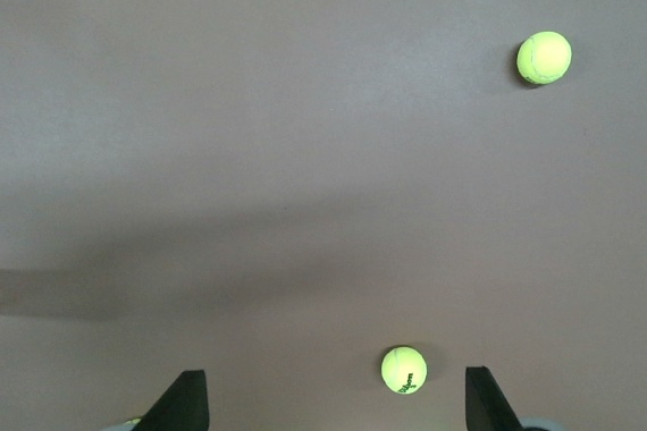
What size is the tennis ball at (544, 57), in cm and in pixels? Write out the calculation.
Real size ≈ 6.4 cm
Edges: (518, 57), (570, 57)
Size in the image = 570 - 518 = 52 px
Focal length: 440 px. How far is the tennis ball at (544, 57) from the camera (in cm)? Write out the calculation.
Depth = focal length * real size / size in the image = 440 * 6.4 / 52 = 54.2 cm
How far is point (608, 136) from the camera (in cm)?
62.4
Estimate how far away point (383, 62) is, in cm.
60.7
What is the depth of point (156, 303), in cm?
67.7
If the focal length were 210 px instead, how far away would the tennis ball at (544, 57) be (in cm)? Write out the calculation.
Depth = focal length * real size / size in the image = 210 * 6.4 / 52 = 25.8 cm
